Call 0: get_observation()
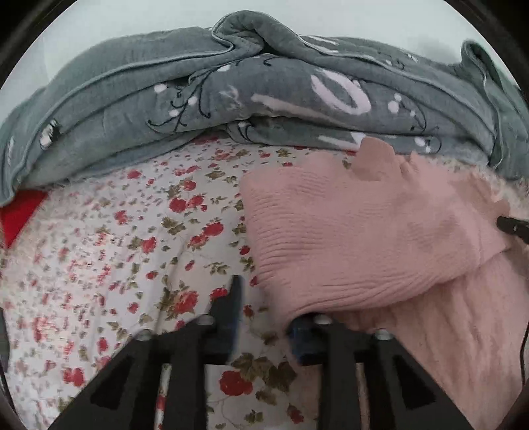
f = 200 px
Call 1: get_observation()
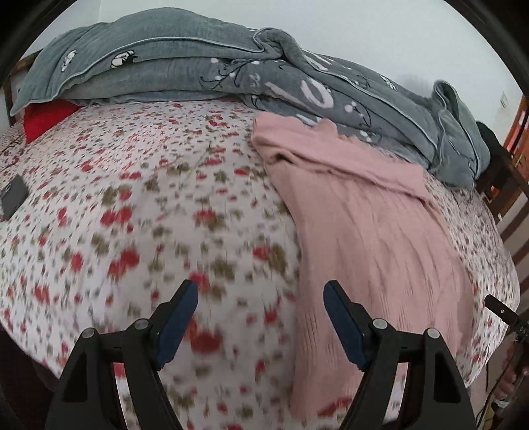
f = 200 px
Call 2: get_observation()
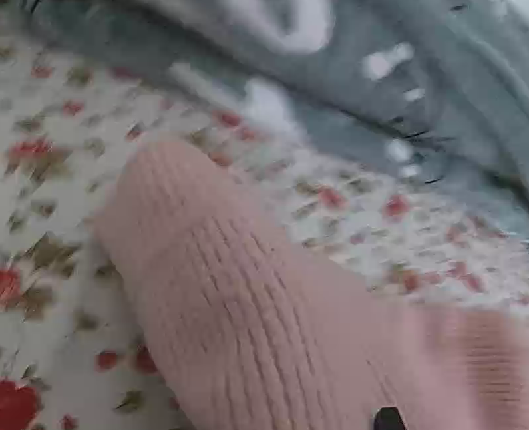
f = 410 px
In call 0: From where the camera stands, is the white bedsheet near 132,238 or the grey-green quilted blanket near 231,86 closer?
white bedsheet

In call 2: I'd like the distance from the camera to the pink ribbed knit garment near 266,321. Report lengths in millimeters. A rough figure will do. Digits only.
106

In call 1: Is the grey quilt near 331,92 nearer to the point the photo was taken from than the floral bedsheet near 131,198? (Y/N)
N

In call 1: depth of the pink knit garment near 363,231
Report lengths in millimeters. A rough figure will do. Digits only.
237

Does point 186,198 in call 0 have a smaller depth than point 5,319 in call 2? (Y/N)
N

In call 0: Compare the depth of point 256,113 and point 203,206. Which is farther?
point 256,113

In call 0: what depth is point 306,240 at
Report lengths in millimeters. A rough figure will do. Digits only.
108

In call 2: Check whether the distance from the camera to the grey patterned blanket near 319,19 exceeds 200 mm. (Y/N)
Y

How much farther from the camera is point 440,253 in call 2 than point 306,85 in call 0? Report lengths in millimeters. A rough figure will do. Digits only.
98

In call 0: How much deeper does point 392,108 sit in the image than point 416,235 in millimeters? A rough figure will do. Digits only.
120

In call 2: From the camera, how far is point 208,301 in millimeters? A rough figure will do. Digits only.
114

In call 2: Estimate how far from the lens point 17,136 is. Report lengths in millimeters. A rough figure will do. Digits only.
179

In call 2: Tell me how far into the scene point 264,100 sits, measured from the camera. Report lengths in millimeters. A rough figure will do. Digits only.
281

